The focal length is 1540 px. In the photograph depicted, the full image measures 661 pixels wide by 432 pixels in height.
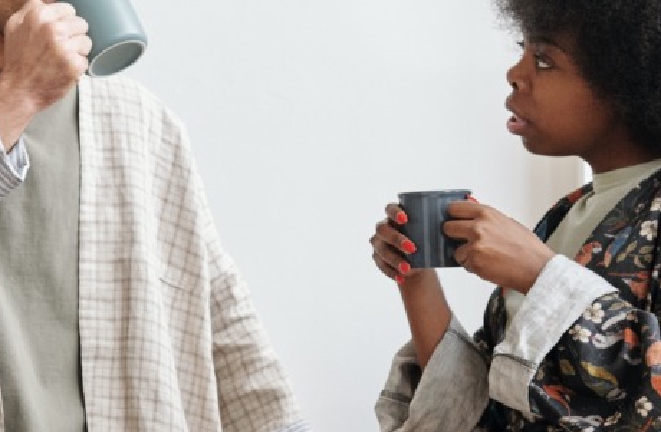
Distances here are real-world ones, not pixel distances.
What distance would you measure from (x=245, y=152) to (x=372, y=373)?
467 mm

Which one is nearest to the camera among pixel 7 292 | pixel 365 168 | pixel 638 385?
pixel 638 385

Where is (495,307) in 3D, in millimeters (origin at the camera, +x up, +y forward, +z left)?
(-113, 1936, -202)

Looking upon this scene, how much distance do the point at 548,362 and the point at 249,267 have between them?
3.95 feet

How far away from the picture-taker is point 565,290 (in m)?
1.68

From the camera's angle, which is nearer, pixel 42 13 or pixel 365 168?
pixel 42 13

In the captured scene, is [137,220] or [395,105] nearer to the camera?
[137,220]

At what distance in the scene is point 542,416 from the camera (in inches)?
66.3

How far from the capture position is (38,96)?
5.89ft

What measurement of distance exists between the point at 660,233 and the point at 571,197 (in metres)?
0.29

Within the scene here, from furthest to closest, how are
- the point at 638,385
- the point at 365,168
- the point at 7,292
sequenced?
1. the point at 365,168
2. the point at 7,292
3. the point at 638,385

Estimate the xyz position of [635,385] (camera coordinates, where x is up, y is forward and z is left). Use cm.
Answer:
(-18, 165, -32)

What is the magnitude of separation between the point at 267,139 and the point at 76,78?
1076mm

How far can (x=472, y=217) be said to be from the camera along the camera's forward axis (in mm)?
1753

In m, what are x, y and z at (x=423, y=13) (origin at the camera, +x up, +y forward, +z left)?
(0.37, 2.86, -0.17)

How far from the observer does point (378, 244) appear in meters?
1.86

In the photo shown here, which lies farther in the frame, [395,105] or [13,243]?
[395,105]

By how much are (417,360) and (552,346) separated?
0.37 metres

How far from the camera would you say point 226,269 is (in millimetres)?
2173

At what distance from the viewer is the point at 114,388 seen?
196 cm

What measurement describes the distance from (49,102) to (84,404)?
1.31 ft

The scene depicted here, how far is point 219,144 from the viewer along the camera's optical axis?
2840 mm

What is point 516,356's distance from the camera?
1.68 metres
